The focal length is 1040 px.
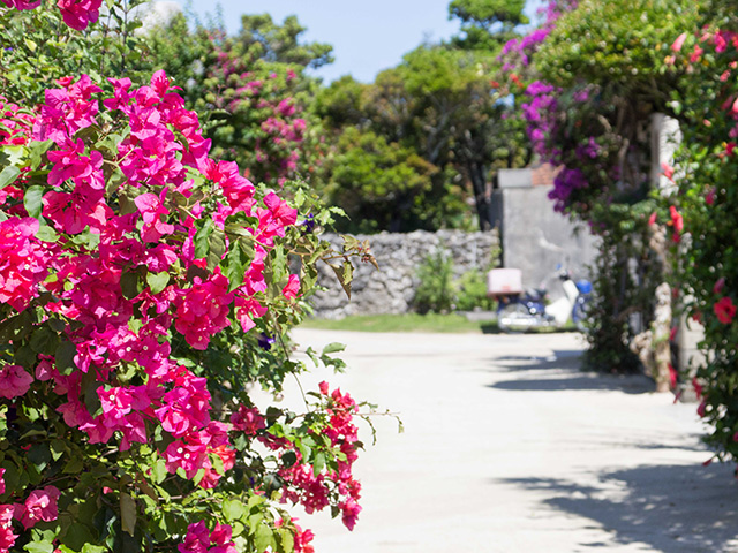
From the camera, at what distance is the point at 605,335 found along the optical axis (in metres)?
13.8

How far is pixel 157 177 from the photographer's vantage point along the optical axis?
2.29m

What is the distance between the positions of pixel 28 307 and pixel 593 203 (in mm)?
12833

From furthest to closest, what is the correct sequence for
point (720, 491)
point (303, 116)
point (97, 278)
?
point (303, 116)
point (720, 491)
point (97, 278)

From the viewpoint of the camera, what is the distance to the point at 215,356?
120 inches

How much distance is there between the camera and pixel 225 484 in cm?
312

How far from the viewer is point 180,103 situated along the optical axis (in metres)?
2.60

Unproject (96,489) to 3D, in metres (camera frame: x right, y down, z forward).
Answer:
(-0.65, 0.51, 2.48)

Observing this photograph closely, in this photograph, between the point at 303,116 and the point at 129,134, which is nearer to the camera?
the point at 129,134

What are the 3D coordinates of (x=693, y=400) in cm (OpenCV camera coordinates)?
(334, 128, 1066)

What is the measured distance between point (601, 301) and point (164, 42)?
856 cm

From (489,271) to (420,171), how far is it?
26.6 feet

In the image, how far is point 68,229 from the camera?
2.21 meters

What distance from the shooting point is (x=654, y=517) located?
6.04 m

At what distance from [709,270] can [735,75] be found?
1.07m

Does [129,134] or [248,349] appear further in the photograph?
[248,349]

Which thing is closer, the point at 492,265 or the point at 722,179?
the point at 722,179

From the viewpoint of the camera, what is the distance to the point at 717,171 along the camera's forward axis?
5703 mm

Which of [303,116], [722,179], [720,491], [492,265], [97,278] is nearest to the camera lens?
[97,278]

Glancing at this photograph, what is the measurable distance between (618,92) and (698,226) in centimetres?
654

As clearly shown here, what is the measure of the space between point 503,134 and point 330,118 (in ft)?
19.3

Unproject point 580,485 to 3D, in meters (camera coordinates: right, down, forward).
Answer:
(1.43, 1.41, 6.98)

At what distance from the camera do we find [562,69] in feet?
38.2
